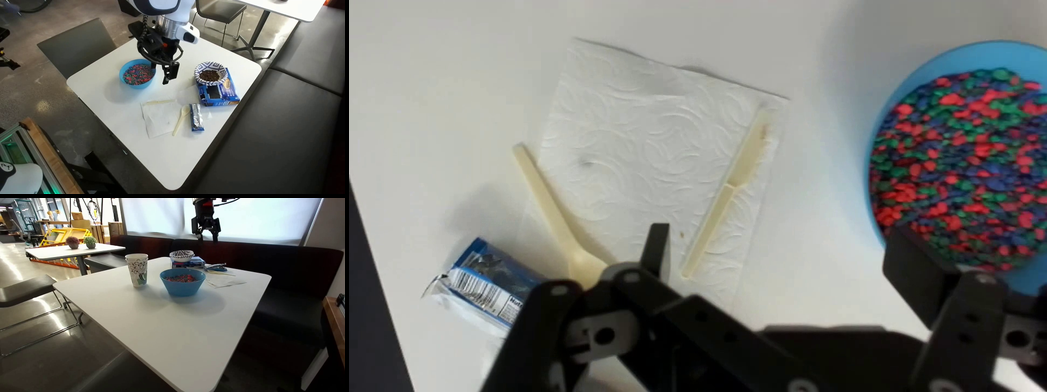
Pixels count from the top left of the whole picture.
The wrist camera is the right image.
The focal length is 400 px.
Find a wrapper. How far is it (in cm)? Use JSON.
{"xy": [494, 286], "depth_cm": 30.0}
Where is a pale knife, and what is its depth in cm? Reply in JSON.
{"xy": [725, 193], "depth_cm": 32.1}
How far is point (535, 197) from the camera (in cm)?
31.5
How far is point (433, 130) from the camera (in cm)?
31.5
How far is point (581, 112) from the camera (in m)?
0.314
